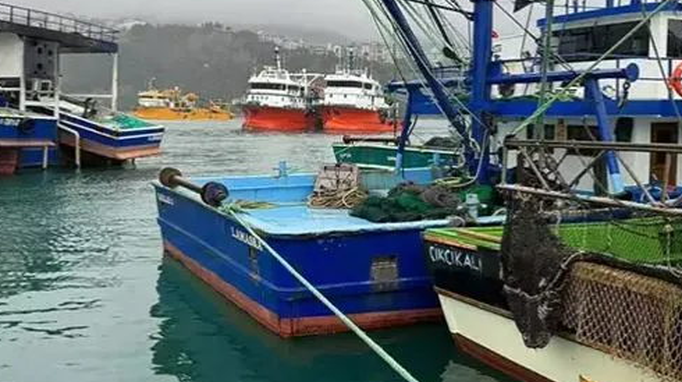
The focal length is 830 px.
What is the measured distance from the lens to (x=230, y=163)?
131 feet

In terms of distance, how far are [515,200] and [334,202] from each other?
580cm

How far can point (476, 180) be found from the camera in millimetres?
13870

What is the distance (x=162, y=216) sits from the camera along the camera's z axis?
15.2 metres

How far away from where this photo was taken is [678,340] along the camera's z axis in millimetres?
6386

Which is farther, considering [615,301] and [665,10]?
[665,10]

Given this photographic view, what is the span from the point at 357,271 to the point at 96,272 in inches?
243

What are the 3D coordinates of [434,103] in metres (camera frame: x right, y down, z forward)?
(1.80, -1.67, 15.92)

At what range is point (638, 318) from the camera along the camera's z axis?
22.4ft

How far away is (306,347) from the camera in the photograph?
32.5 ft

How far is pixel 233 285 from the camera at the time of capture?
460 inches

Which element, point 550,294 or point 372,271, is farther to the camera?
point 372,271

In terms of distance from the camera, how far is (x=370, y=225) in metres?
10.9

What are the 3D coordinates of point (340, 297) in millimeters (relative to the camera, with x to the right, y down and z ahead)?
(-10, 1287, 10079)

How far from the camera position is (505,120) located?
15.1 metres

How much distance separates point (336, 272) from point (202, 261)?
12.4ft

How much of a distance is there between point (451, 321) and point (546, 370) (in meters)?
1.68

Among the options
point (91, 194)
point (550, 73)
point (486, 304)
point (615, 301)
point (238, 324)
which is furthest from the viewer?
point (91, 194)

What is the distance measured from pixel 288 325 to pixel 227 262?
2.02m

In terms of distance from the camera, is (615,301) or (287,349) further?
(287,349)

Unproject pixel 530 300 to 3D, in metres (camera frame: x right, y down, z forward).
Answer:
(1.76, 1.01, 7.77)

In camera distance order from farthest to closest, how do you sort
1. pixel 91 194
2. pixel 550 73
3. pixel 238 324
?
pixel 91 194 → pixel 550 73 → pixel 238 324

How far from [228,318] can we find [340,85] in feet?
223
